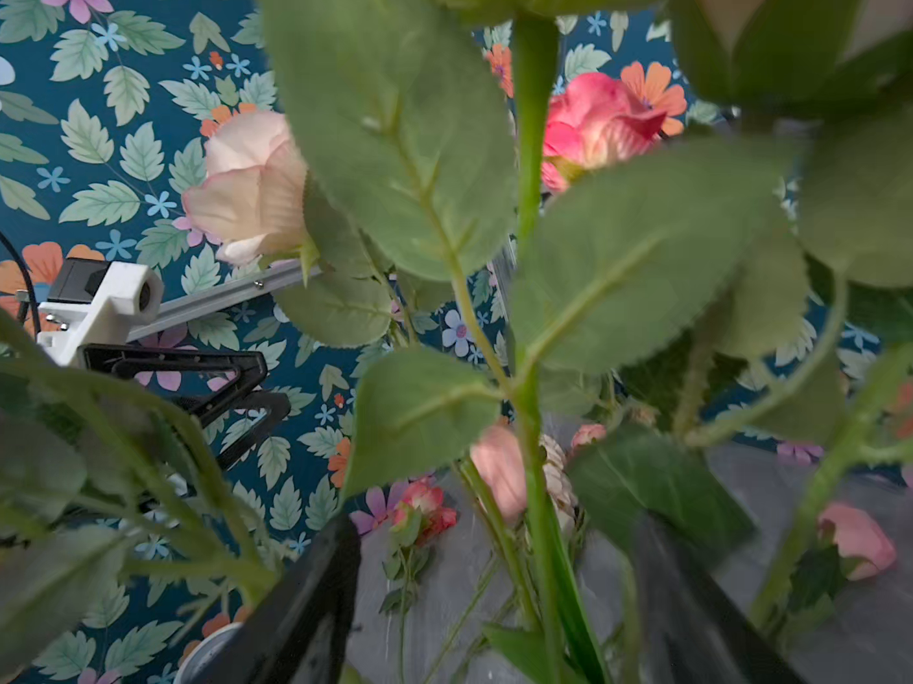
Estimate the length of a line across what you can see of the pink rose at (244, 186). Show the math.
Real span ≈ 6.0 cm
Opposite edges: (224, 125), (267, 253)
Apparent span = √((267 - 224)² + (253 - 125)²) = 135 px
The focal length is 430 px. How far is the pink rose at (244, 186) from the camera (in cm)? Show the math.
Depth = focal length · real span / apparent span = 430 · 6.0 / 135 = 19.1 cm
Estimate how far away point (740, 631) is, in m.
0.063
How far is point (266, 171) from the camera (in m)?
0.195
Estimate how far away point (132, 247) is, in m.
0.549
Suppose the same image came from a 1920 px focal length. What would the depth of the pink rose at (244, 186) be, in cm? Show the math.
Depth = focal length · real span / apparent span = 1920 · 6.0 / 135 = 85.3 cm
